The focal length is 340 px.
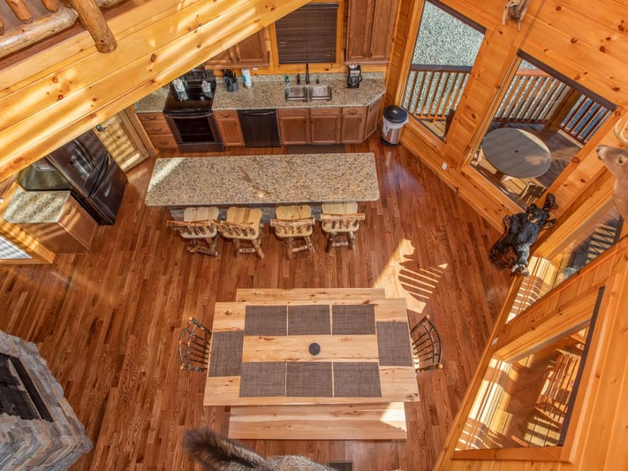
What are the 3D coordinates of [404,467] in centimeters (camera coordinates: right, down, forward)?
(92, 234, 345)

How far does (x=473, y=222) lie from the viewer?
498 centimetres

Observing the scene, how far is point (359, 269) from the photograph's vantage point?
464 centimetres

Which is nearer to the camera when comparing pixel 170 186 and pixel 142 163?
pixel 170 186

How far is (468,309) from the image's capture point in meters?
4.31

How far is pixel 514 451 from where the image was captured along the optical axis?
7.43 feet

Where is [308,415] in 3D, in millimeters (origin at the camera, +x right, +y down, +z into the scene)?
(-54, 1779, 3361)

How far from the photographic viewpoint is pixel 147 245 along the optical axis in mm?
4900

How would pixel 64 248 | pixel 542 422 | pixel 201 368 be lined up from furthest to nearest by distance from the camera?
pixel 64 248
pixel 201 368
pixel 542 422

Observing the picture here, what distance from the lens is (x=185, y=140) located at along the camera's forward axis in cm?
567

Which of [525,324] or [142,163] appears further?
[142,163]

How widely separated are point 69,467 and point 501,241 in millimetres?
5239

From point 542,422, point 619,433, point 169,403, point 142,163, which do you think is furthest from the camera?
point 142,163

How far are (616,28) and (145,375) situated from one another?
5.58 meters

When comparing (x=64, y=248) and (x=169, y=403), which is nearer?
(x=169, y=403)

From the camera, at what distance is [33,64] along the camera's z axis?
1.81 metres

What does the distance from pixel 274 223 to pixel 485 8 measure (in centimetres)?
327

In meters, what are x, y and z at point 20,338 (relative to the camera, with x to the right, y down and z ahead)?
(-3.60, 1.26, 4.12)

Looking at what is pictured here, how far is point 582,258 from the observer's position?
3248 millimetres

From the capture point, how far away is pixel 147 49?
7.62 feet

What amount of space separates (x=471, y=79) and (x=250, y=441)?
4.87 m

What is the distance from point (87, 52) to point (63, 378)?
371cm

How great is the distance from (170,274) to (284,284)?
159cm
